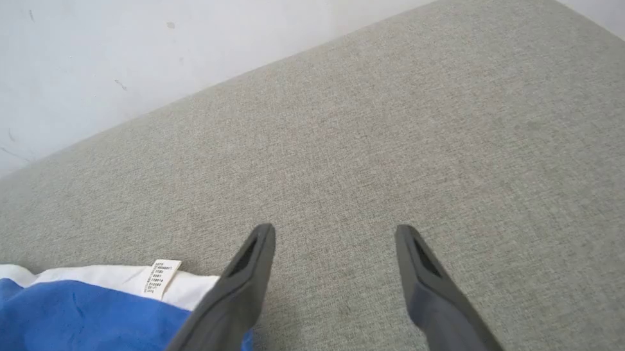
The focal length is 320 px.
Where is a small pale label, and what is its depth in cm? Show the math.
Location: (165, 267)
Edges: (148, 296), (168, 260)
Size in pixels = √((168 - 148)² + (296 - 260)²) = 41 px
True size ≈ 2.5 cm
Depth = focal length · true size / size in pixels = 320 · 2.5 / 41 = 19.5 cm
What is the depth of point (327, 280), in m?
0.19
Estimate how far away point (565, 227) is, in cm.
17.5
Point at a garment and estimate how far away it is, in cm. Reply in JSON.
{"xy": [53, 337], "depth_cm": 19.7}
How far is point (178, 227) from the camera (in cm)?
23.7
